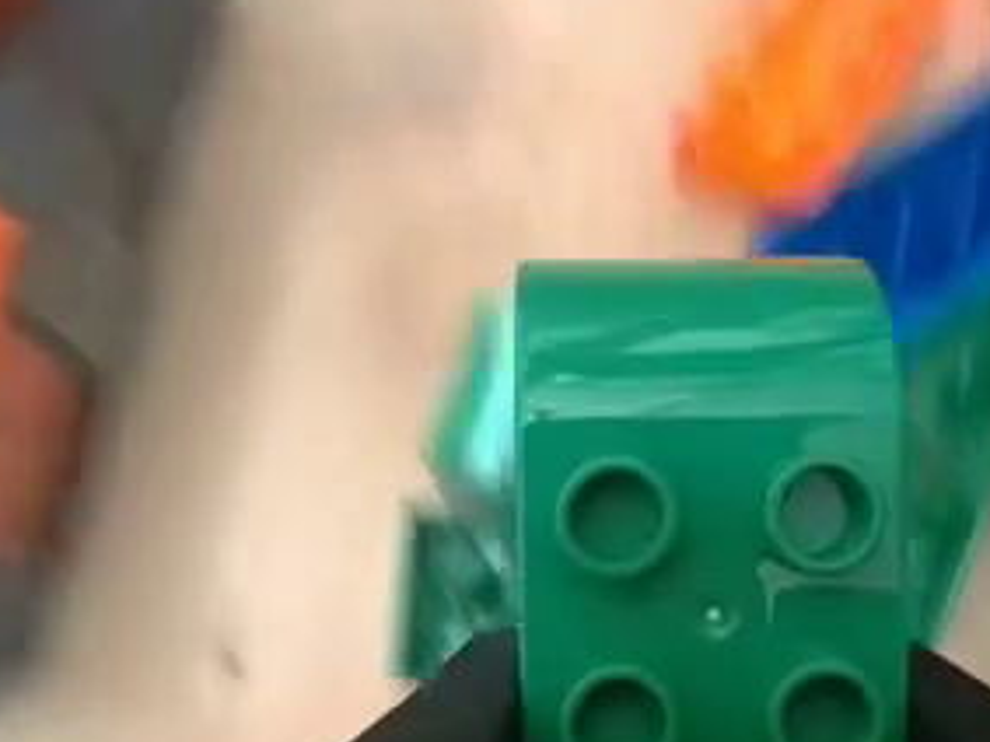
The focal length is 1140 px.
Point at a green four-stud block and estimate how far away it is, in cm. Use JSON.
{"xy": [711, 582], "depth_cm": 8.8}
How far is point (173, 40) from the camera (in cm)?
22.6
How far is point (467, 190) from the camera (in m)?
0.242
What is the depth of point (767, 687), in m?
0.089
